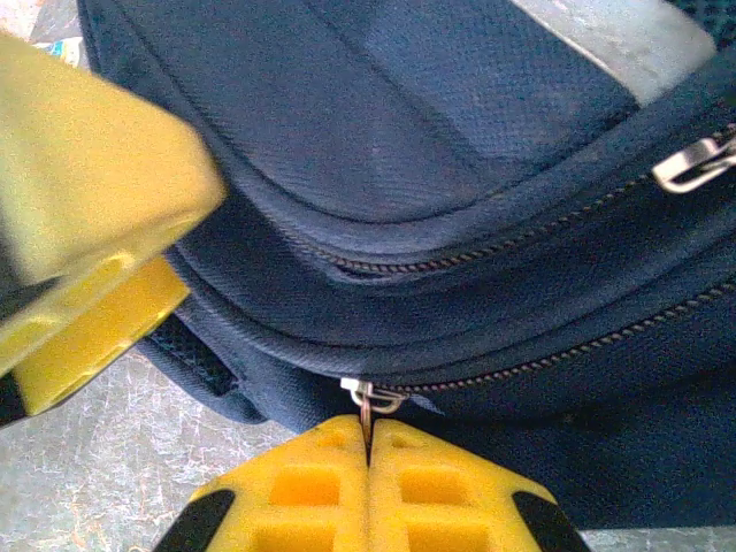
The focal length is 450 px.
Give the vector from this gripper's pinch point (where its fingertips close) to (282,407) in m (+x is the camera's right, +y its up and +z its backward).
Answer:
(-0.023, 0.001, -0.021)

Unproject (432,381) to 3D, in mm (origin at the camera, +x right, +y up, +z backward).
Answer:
(11, -20, -82)

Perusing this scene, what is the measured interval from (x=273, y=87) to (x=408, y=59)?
2.7 cm

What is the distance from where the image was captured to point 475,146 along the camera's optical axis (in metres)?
0.068

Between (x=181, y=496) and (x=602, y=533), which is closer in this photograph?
(x=602, y=533)

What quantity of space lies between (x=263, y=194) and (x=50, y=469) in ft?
0.946

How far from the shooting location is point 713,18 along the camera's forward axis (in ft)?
0.179

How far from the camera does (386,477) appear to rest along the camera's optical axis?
2.64 inches

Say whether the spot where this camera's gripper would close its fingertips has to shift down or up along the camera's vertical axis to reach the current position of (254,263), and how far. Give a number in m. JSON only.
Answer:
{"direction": "up", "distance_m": 0.037}

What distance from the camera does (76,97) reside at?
0.063 m

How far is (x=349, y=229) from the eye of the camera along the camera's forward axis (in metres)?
0.075

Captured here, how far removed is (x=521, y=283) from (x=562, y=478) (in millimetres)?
41

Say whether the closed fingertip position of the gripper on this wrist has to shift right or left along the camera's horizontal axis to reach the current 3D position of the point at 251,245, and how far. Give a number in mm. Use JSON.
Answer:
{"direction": "left", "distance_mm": 25}

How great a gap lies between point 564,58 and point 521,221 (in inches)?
0.91

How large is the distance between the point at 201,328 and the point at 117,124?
0.069 meters

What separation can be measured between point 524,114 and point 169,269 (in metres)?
0.100

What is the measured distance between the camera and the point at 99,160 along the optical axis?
6.4 cm

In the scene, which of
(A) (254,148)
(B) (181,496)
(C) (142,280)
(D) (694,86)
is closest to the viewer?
(D) (694,86)

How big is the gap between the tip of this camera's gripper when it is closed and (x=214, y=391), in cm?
6.6

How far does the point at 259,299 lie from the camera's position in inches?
3.61

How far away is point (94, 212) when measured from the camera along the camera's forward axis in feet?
0.198

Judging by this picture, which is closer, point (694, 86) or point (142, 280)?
point (694, 86)

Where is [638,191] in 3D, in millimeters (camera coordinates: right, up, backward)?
(36, 11, -60)

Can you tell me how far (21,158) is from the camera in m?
0.054

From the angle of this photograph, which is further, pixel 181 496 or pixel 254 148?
pixel 181 496

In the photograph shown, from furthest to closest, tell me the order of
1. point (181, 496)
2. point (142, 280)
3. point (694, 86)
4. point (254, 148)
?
1. point (181, 496)
2. point (142, 280)
3. point (254, 148)
4. point (694, 86)

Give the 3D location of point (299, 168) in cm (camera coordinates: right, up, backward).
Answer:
(-1.3, 1.8, -8.0)
